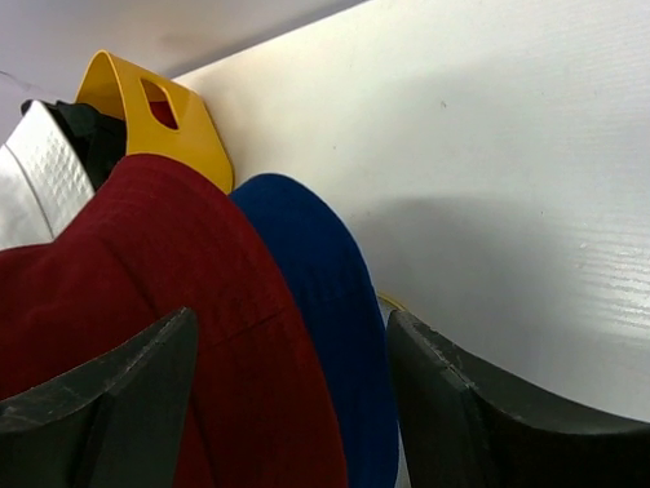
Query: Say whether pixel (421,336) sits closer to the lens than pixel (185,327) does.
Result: Yes
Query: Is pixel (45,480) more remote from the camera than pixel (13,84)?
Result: No
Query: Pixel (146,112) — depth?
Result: About 44.2 cm.
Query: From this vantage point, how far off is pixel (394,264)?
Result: The camera is 33.9 cm from pixel (394,264).
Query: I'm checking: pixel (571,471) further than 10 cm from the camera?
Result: No
